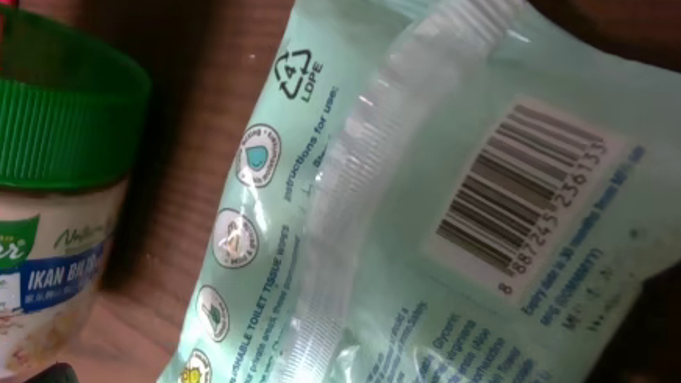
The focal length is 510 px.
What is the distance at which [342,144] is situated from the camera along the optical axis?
0.089m

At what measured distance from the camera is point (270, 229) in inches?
3.85

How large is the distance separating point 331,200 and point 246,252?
0.92 inches

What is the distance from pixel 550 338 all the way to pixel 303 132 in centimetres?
5.3

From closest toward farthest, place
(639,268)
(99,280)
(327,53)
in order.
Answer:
(639,268) → (327,53) → (99,280)

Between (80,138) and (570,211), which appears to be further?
(80,138)

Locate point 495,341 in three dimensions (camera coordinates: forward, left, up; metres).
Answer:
(0.074, -0.022, -0.022)

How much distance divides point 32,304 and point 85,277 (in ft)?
0.050

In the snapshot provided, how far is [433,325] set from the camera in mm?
77

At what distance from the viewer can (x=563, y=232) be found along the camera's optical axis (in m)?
0.073

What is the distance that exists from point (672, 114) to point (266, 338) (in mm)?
76

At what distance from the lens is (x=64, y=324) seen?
13.0 centimetres

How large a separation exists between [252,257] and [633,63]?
0.238 ft

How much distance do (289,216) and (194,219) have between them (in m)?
0.052

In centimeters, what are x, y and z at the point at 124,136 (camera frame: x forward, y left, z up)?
(12.0, 5.3, 1.3)

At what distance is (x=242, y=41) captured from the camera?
0.404ft

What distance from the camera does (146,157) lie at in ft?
0.474

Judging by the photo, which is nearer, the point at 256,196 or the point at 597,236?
the point at 597,236

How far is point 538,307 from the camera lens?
73 mm

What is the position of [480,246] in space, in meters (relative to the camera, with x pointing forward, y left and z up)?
(0.077, -0.021, -0.008)

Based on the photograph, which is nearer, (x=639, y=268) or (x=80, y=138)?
(x=639, y=268)

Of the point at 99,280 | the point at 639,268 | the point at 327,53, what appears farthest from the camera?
the point at 99,280

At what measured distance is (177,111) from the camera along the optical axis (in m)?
0.136
